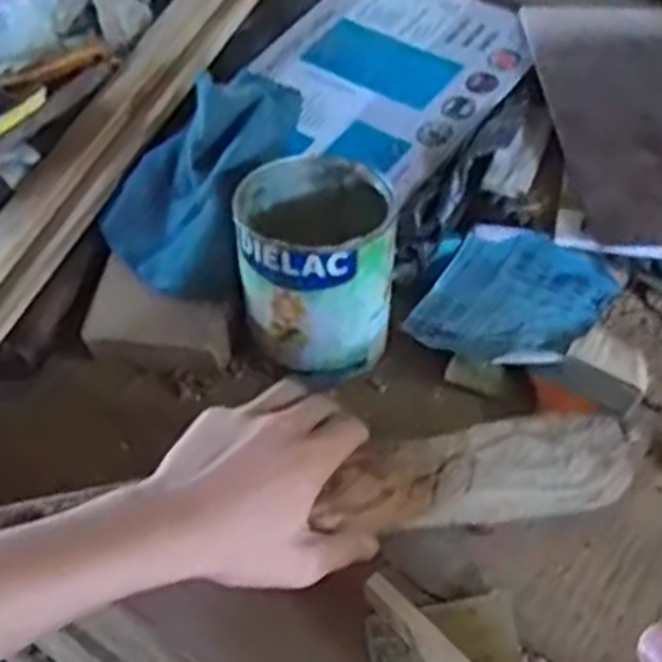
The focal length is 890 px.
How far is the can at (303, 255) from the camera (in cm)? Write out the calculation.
Opposite edges: (313, 155), (313, 379)
Actual size ≈ 14.7 cm
Size in the image = 379 − 155 = 224 px
Distance = focal length × actual size ÷ size in the image = 890 × 14.7 ÷ 224 = 58.4 cm
